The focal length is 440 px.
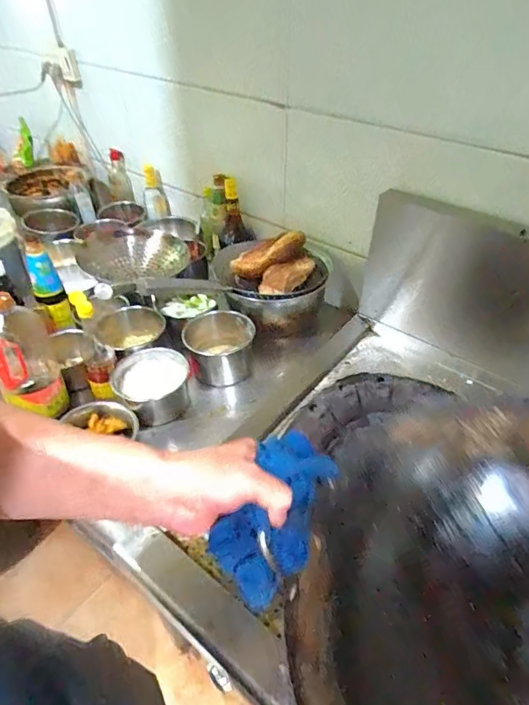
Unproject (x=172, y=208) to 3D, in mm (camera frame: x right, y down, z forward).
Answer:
(-274, -429, 1304)

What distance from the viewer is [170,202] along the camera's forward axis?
1.298 meters

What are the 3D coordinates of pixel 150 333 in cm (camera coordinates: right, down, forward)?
(-27.2, -4.5, 104.4)

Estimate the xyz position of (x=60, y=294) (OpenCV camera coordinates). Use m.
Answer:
(-0.443, -0.126, 0.951)

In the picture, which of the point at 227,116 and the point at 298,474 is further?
the point at 227,116

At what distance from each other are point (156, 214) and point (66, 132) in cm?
40.1

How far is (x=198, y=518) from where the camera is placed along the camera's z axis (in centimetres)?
35.6

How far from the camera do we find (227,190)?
1.114 m

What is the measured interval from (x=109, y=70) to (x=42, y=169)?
430 mm

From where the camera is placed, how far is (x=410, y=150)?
3.456 feet

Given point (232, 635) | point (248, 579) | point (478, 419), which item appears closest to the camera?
point (248, 579)

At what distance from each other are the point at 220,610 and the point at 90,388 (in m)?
0.545

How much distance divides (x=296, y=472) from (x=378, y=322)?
2.578 feet

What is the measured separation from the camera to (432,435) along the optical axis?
1.532 feet

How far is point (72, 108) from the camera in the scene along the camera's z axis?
1.287 m

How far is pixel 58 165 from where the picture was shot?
1.336 m

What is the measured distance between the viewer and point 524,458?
1.497 feet

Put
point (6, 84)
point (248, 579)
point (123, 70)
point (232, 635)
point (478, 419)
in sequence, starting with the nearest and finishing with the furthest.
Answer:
point (248, 579)
point (478, 419)
point (232, 635)
point (123, 70)
point (6, 84)

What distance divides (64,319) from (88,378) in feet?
0.651

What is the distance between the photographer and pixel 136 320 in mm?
1021

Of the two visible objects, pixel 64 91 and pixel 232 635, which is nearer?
pixel 232 635

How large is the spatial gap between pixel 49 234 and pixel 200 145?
52.3cm

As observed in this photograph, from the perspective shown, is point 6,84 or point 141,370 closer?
point 141,370
